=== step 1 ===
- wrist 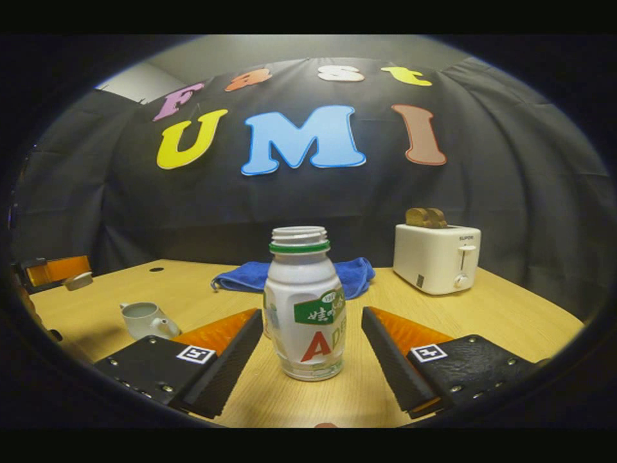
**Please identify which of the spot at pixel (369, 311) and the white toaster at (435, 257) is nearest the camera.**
The spot at pixel (369, 311)

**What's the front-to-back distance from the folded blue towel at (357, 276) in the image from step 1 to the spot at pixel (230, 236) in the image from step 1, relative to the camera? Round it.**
16 cm

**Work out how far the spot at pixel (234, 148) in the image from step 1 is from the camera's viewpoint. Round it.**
55 cm

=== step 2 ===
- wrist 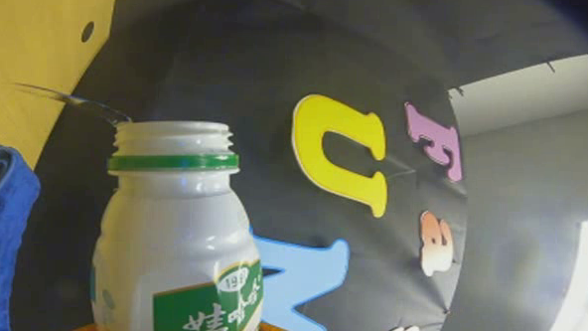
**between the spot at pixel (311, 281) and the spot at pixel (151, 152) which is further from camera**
The spot at pixel (311, 281)

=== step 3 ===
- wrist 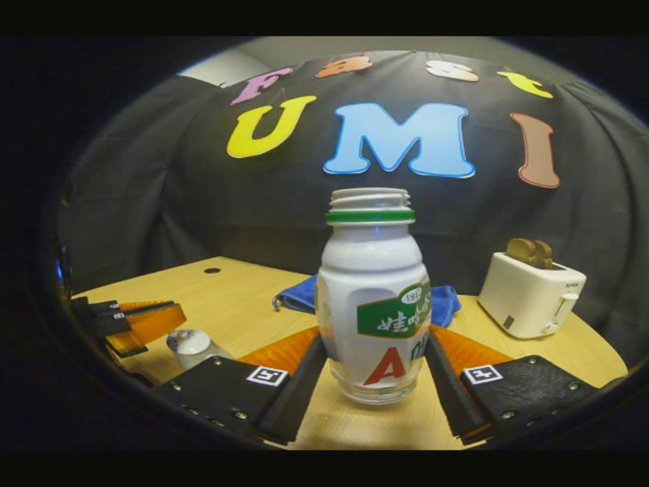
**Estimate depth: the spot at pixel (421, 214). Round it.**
43 cm

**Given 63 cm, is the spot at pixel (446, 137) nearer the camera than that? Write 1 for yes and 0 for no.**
1

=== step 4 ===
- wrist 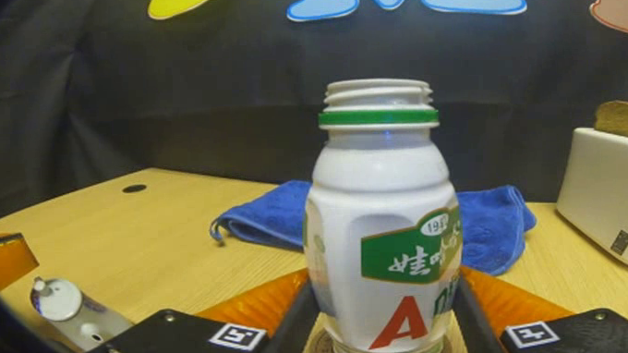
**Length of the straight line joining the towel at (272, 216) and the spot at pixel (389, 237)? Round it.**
22 cm

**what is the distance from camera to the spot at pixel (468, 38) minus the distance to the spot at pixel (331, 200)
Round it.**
20 cm

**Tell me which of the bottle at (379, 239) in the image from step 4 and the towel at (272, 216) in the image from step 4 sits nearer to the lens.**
The bottle

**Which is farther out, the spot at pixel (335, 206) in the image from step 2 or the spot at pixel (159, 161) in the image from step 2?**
The spot at pixel (335, 206) in the image from step 2

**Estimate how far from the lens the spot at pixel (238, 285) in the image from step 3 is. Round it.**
49 cm

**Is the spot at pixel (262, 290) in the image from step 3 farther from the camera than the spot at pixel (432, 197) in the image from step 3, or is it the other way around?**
The spot at pixel (262, 290) in the image from step 3

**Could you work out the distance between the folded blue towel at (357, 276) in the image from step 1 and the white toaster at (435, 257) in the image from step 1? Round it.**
20 cm

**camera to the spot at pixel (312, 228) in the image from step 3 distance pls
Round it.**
56 cm

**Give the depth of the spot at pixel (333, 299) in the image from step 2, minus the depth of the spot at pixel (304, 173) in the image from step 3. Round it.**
10 cm

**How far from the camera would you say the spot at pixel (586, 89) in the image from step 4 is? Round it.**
23 cm

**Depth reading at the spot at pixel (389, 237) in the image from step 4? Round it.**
9 cm

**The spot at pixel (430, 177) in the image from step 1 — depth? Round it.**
48 cm

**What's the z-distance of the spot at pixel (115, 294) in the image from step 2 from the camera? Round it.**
7 cm

